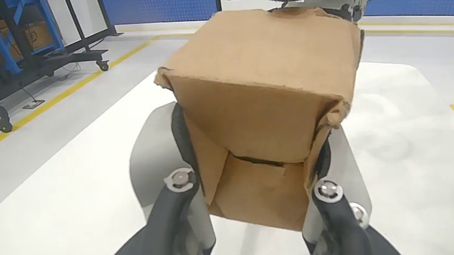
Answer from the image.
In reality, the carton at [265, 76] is 2.7 inches wide.
